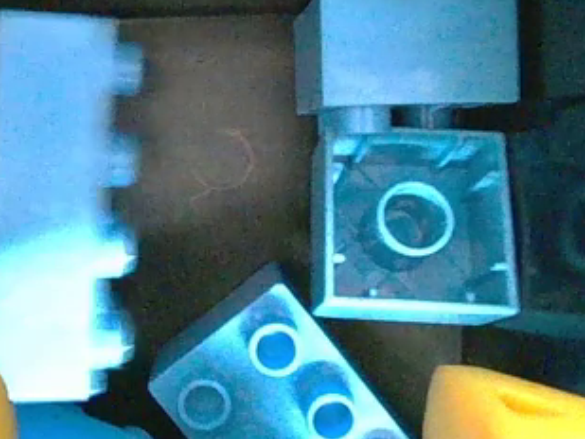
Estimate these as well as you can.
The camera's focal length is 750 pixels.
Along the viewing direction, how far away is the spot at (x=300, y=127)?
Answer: 152 millimetres
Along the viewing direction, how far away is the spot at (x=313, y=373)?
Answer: 139 millimetres
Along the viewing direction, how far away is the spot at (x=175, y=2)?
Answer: 127 millimetres
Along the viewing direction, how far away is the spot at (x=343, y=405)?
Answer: 141 millimetres
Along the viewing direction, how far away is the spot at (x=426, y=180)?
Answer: 133 millimetres
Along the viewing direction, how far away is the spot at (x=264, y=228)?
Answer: 154 millimetres
